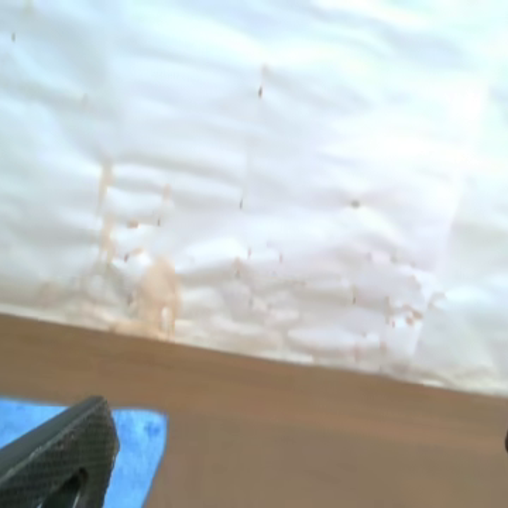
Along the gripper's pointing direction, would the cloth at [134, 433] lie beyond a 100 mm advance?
yes
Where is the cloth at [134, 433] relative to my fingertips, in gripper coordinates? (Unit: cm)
18.2 cm to the left, 28.9 cm down, 24.5 cm forward
